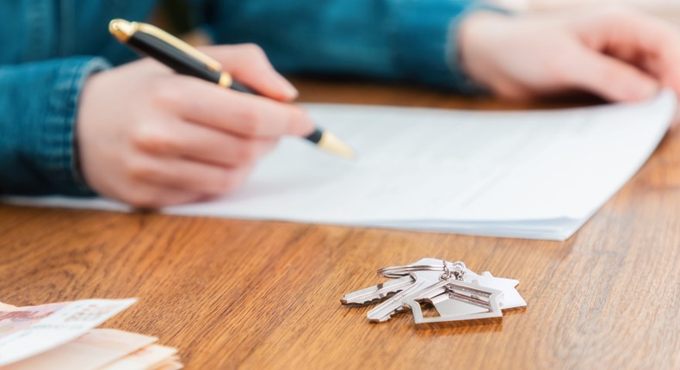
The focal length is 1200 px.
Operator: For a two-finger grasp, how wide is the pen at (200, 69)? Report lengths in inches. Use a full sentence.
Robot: The width of the pen at (200, 69) is 0.4 inches.
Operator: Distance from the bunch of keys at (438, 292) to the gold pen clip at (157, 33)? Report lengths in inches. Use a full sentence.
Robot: The vector from the gold pen clip at (157, 33) to the bunch of keys at (438, 292) has a length of 6.9 inches.
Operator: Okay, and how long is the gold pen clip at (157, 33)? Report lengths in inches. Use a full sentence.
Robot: The actual length of the gold pen clip at (157, 33) is close to 2.0 inches.
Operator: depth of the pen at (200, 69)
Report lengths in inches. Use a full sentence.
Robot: The camera is separated from the pen at (200, 69) by 20.5 inches.
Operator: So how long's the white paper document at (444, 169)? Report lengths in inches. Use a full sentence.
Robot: End to end, the white paper document at (444, 169) spans about 11.9 inches.
